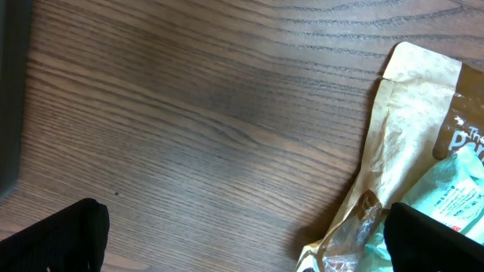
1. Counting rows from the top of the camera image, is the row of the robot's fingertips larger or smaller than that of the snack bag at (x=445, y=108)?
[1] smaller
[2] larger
2
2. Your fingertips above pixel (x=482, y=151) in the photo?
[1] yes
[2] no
2
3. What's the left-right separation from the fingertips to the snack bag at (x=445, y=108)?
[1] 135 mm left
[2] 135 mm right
2
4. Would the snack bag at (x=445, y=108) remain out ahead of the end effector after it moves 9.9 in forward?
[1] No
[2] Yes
1
